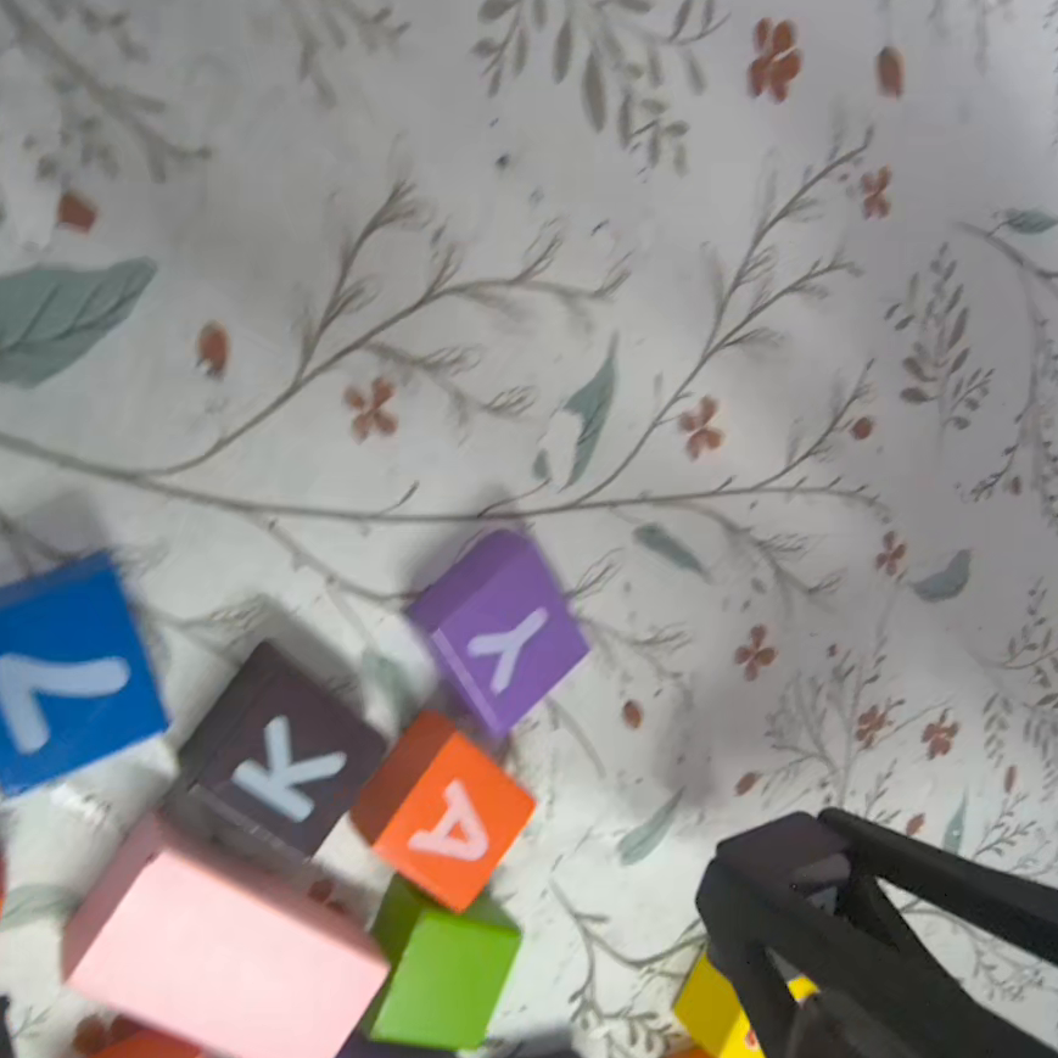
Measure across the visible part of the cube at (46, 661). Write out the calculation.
Real size ≈ 3.1 cm
Edge pixels: (17, 582), (85, 766)
Apparent size = √((85 - 17)² + (766 - 582)²) = 196 px
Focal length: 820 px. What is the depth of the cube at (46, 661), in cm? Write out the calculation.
Distance = focal length × real size / apparent size = 820 × 3.1 / 196 = 13.0 cm
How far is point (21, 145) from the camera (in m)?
0.133
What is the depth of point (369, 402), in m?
0.165
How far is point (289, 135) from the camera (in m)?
0.149
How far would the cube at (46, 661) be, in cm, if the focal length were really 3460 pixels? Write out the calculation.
Distance = focal length × real size / apparent size = 3460 × 3.1 / 196 = 54.7 cm
